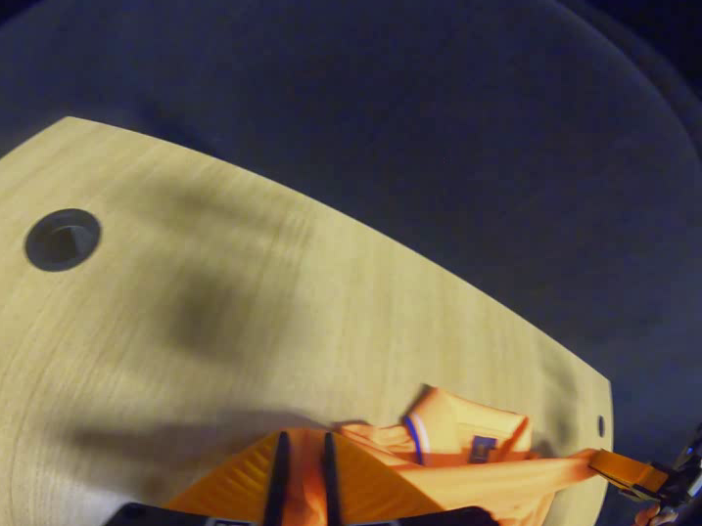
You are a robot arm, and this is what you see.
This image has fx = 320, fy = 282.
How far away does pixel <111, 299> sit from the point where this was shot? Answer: Approx. 141 mm
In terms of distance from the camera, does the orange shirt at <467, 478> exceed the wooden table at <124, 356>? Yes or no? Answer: Yes
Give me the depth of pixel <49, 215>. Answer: Approx. 144 mm
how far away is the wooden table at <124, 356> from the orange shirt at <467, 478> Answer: Approx. 244 mm
